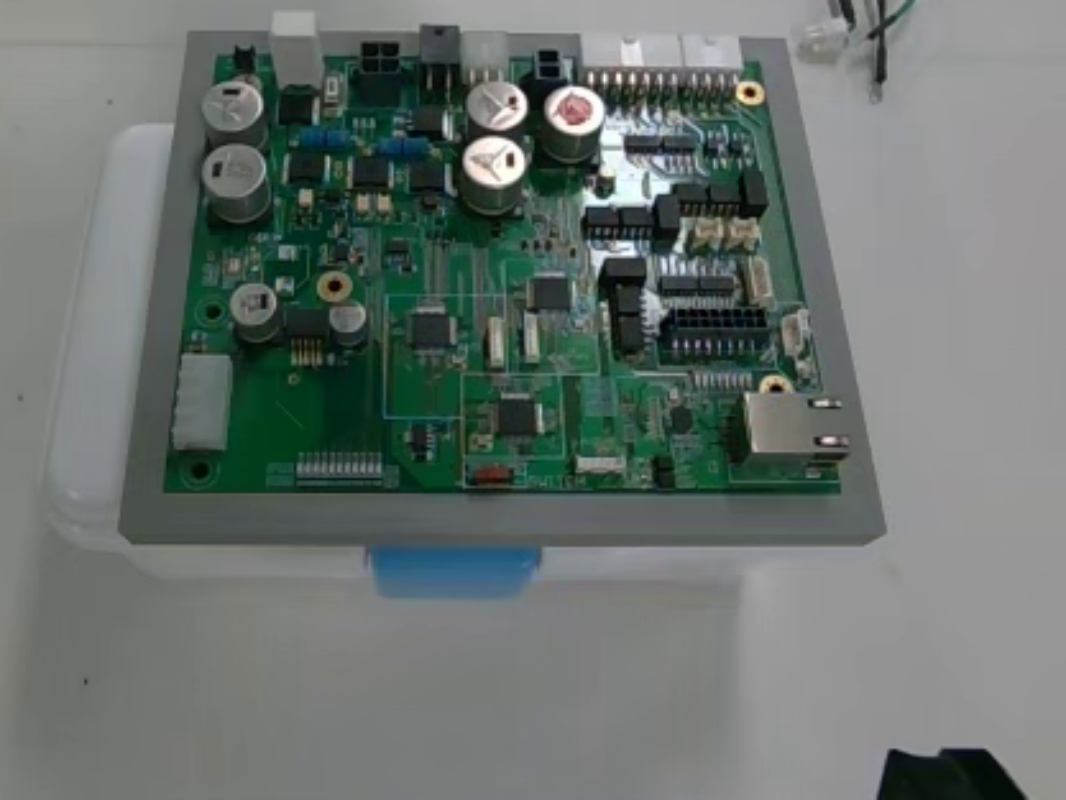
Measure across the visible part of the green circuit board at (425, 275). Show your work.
Physical size: about 17.0 cm
Endpoints: (191, 274), (799, 277)
Apparent size = sqrt((799 - 191)^2 + (277 - 274)^2) = 608 px
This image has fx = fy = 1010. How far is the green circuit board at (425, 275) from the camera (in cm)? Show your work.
Depth = focal length * physical size / apparent size = 1010 * 17.0 / 608 = 28.2 cm
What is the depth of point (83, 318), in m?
0.31
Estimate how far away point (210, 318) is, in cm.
27.3
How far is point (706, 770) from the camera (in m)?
0.36
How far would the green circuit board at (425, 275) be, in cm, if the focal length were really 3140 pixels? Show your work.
Depth = focal length * physical size / apparent size = 3140 * 17.0 / 608 = 87.8 cm
